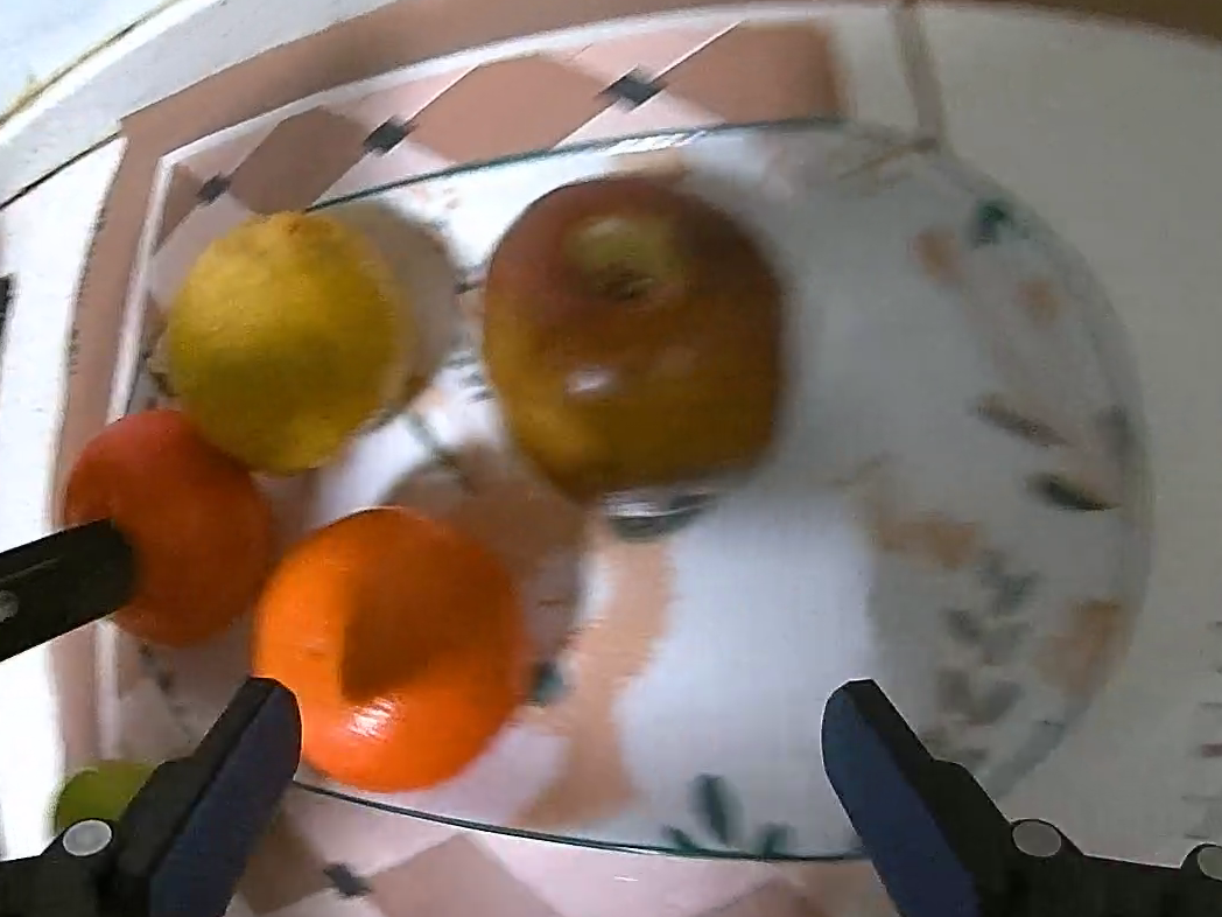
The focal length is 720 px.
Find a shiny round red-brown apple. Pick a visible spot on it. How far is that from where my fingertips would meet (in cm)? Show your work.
Where the fingertips would meet: at (564, 690), depth ≈ 12.9 cm
Shiny round red-brown apple: at (631, 306), depth ≈ 11.1 cm
Ahead = object depth - fingertip depth = 11.1 - 12.9 = -1.8 cm
Right of the fingertips ≈ 1.0 cm
Down from the fingertips ≈ -6.6 cm
Distance = sqrt(ahead^2 + right^2 + down^2) = sqrt((-1.8)^2 + 1.0^2 + (-6.6)^2) = 6.9 cm
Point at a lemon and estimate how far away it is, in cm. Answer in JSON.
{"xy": [287, 348], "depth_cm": 14.2}
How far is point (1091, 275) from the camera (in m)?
0.137
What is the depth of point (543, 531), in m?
0.172
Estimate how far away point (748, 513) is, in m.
0.156
